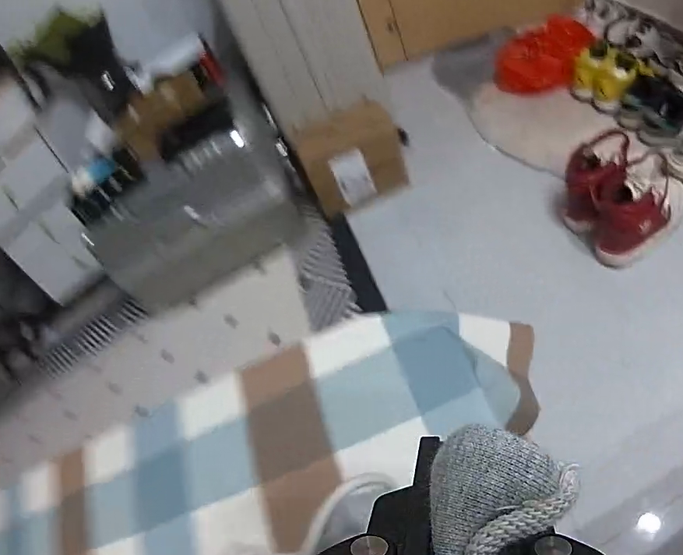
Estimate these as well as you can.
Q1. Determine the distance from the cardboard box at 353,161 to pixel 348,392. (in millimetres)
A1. ~809 millimetres

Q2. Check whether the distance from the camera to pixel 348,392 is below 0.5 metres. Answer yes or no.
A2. yes

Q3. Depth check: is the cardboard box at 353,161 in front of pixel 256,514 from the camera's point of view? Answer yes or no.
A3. no

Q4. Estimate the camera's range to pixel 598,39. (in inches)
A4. ~46.5 inches

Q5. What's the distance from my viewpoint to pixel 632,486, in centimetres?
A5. ~54.2 centimetres

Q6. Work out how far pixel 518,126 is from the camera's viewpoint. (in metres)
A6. ~1.122 metres

